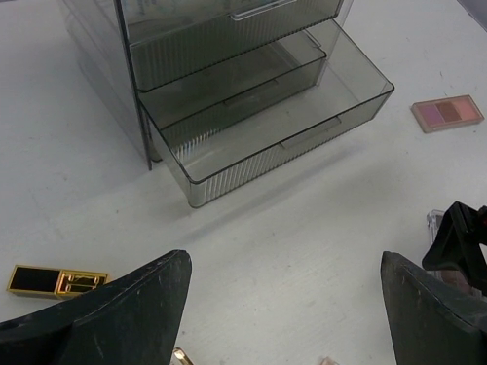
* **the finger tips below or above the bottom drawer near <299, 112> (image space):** below
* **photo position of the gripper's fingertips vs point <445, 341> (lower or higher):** higher
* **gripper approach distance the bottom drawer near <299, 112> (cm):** 33
